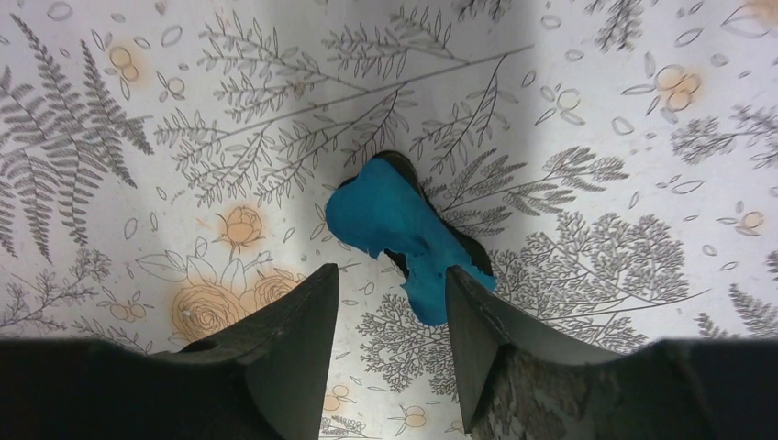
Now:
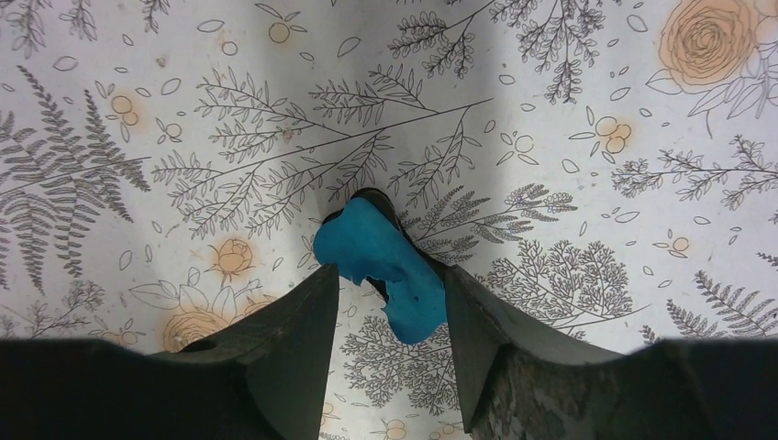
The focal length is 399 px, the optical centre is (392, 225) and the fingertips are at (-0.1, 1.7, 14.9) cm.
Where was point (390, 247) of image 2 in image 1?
[411, 218]
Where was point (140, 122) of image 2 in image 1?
[141, 77]
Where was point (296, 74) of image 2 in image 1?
[308, 20]
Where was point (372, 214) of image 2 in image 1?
[392, 181]
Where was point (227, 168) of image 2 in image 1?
[233, 128]
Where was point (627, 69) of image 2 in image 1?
[700, 6]
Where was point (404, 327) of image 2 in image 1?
[425, 307]
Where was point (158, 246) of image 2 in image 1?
[163, 213]
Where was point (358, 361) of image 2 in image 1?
[375, 343]
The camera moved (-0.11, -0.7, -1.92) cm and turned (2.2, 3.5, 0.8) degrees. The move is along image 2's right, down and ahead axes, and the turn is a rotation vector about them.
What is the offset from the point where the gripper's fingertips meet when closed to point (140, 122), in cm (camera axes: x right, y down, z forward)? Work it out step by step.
Same point in image 1: (141, 77)
Lens distortion: small
Corrected for the turn = (141, 77) rotated by (-2.2, -3.5, -0.8) degrees = (107, 92)
Parallax in x = 107 - 140 = -33 px
Pixels from centre = 107 - 392 = -285 px
Depth = (focal length · move right - pixels from centre · move ahead) / parallax = (399 · (-0.11) - (-285) · (-1.92)) / (-33) = (-43.89 - 547.2) / (-33) = -591.09 / (-33) = 17.9 cm
Right of the camera = (x - centre x) · depth / focal length = (140 - 392) · 17.9 / 399 = -11.3 cm
Down from the camera = (y - centre y) · depth / focal length = (122 - 225) · 17.9 / 399 = -4.6 cm
Offset = (right, down, depth) - fingertips = (-11.3, -4.6, 17.9) - (-0.1, 1.7, 14.9) = (-11.2, -6.3, 3.0) cm
Between the fingers? no
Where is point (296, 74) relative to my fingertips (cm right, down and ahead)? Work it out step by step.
Same point in image 1: (308, 20)
Lens distortion: small
Corrected for the turn = (308, 20) rotated by (-2.2, -3.5, -0.8) degrees = (281, 37)
Parallax in y = 37 - 74 = -37 px
Pixels from centre = 37 - 225 = -188 px
Depth = (focal length · move down - pixels from centre · move ahead) / parallax = (399 · (-0.7) - (-188) · (-1.92)) / (-37) = (-279.3 - 360.96) / (-37) = -640.26 / (-37) = 17.3 cm
Right of the camera = (x - centre x) · depth / focal length = (296 - 392) · 17.3 / 399 = -4.2 cm
Down from the camera = (y - centre y) · depth / focal length = (74 - 225) · 17.3 / 399 = -6.5 cm
Offset = (right, down, depth) - fingertips = (-4.2, -6.5, 17.3) - (-0.1, 1.7, 14.9) = (-4.1, -8.2, 2.4) cm
Between the fingers? no
